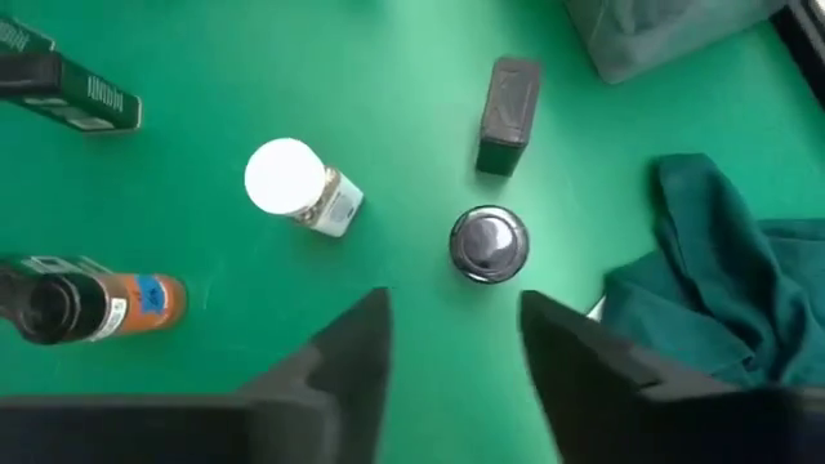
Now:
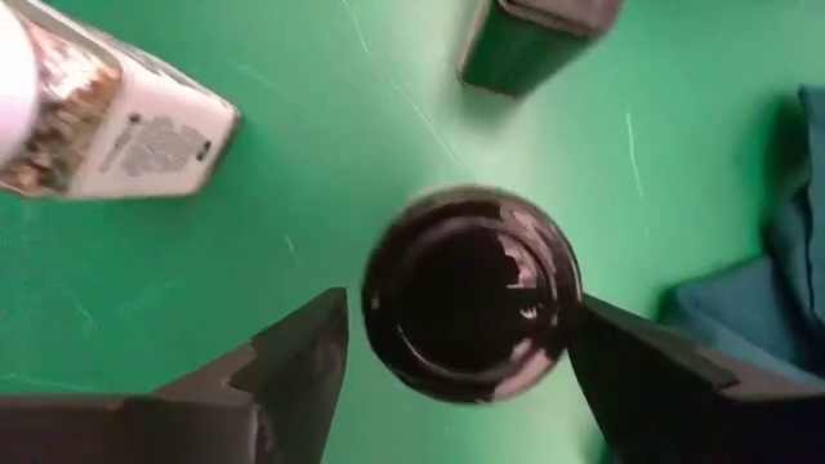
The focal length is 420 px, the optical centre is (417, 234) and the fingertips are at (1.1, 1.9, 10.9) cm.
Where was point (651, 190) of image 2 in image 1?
[588, 215]
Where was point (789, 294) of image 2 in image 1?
[675, 265]
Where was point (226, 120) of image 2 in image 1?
[360, 198]
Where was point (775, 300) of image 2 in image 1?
[667, 268]
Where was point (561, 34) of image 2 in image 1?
[510, 146]
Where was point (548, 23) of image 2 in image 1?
[504, 143]
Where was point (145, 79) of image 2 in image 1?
[344, 179]
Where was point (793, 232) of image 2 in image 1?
[668, 231]
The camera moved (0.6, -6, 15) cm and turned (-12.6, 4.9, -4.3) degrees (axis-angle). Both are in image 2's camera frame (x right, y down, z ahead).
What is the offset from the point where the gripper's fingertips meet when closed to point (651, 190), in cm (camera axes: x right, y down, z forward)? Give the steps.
Same point in image 1: (588, 215)
Lens distortion: small
Without the rotation = (588, 215) rotated by (12.6, -4.9, 4.3) degrees = (556, 134)
Disparity in x = 556 - 651 = -95 px
Pixels from centre = 556 - 417 = 139 px
Depth = (focal length * move right - pixels from centre * move ahead) / disparity = (420 * 0.6 - 139 * 15) / (-95) = (252 - 2085) / (-95) = -1833 / (-95) = 19.3 cm
Right of the camera ~ 10.9 cm
Down from the camera ~ -2.1 cm
From the fingertips = (right, down, depth) - fingertips = (10.9, -2.1, 19.3) - (1.1, 1.9, 10.9) = (9.8, -4.0, 8.4) cm
Is that point where the fingertips would close? no
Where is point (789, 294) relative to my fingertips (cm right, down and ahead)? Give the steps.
Same point in image 1: (675, 265)
Lens distortion: small
Without the rotation = (675, 265) rotated by (12.6, -4.9, 4.3) degrees = (629, 190)
Disparity in x = 629 - 789 = -160 px
Pixels from centre = 629 - 417 = 212 px
Depth = (focal length * move right - pixels from centre * move ahead) / disparity = (420 * 0.6 - 212 * 15) / (-160) = (252 - 3180) / (-160) = -2928 / (-160) = 18.3 cm
Right of the camera ~ 16.5 cm
Down from the camera ~ 2.6 cm
From the fingertips = (right, down, depth) - fingertips = (16.5, 2.6, 18.3) - (1.1, 1.9, 10.9) = (15.4, 0.7, 7.4) cm
Is that point where the fingertips would close? no
